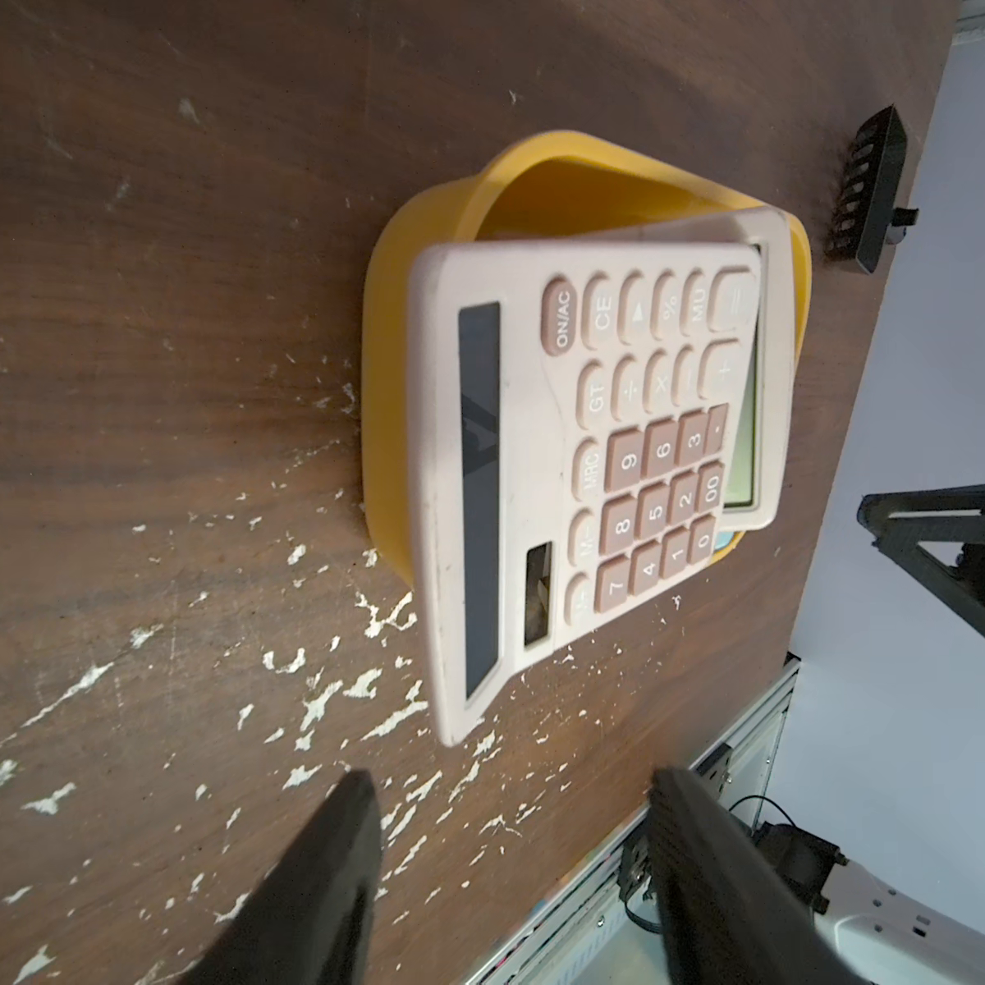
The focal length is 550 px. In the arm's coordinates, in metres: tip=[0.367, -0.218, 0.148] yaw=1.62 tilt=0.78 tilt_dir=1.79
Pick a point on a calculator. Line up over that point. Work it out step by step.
Calculator: pixel (597, 377)
Spot straight below the gripper: (228, 545)
Error right in the picture: about 0.075 m
Error up in the picture: about 0.054 m
Picture right, in the arm's axes = (cos(yaw), sin(yaw)) = (cos(1.62), sin(1.62)) = (-0.049, 0.999)
Picture up, in the arm's axes = (-sin(yaw), cos(yaw)) = (-0.999, -0.049)
Move = error right * picture right + error up * picture up = 0.075 * (-0.049, 0.999) + 0.054 * (-0.999, -0.049) = (-0.058, 0.072) m
New position = tip + move = (0.367, -0.218) + (-0.058, 0.072) = (0.309, -0.146) m
Length of the move = sqrt((-0.058)^2 + 0.072^2) = 0.092 m
Lined up before the move (within 0.02 m)? 0.092 >= 0.02, so no
